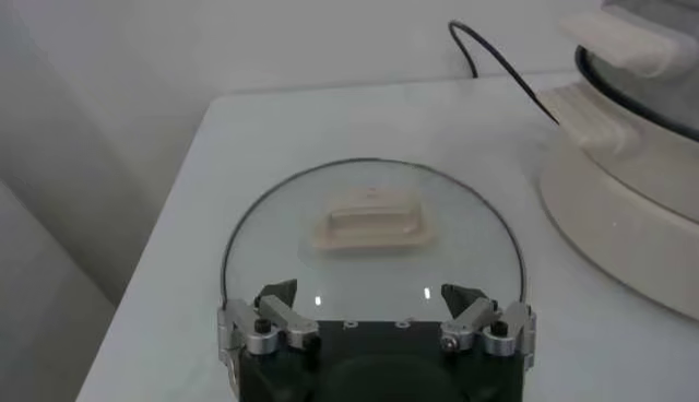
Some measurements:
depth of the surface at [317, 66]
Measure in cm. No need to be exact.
57
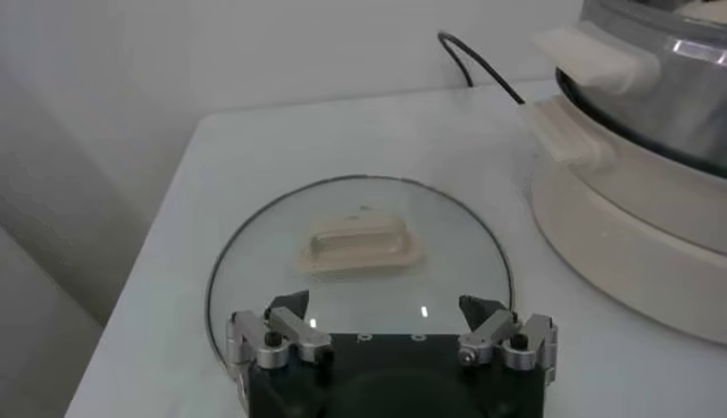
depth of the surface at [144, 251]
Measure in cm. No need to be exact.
39
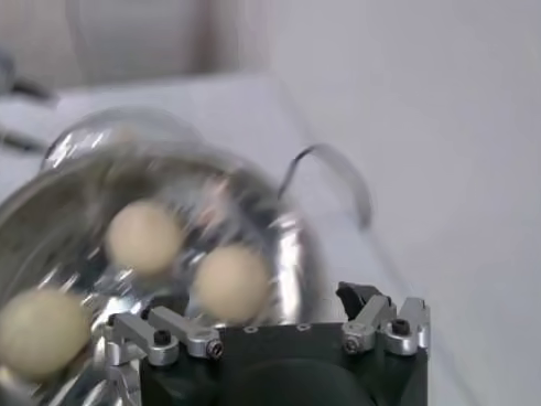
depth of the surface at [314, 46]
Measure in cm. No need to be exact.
65
